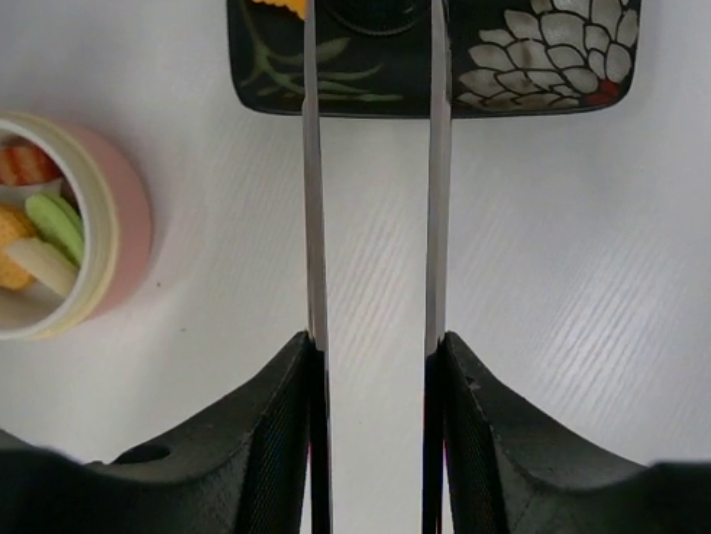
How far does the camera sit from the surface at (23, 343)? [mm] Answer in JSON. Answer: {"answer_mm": 354}
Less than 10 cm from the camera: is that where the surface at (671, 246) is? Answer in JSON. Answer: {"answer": false}
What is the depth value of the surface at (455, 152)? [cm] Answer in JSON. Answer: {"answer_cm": 29.0}
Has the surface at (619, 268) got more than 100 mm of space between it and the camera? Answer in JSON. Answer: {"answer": true}
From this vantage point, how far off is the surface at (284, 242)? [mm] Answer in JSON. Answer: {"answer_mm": 314}
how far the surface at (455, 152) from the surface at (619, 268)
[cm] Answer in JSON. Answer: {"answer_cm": 10.3}
